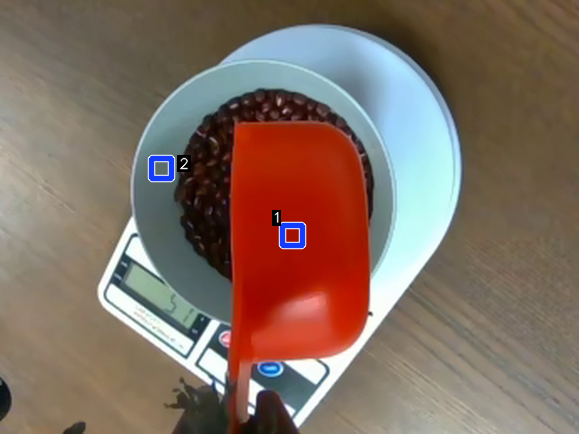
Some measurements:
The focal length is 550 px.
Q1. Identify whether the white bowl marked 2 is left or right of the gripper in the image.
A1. left

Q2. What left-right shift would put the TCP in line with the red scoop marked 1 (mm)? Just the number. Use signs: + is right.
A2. 9

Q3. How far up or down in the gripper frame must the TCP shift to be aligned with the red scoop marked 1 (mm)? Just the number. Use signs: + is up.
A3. 25

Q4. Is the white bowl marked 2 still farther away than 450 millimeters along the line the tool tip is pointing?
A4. no

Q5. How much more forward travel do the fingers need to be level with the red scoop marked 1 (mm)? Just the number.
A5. 20

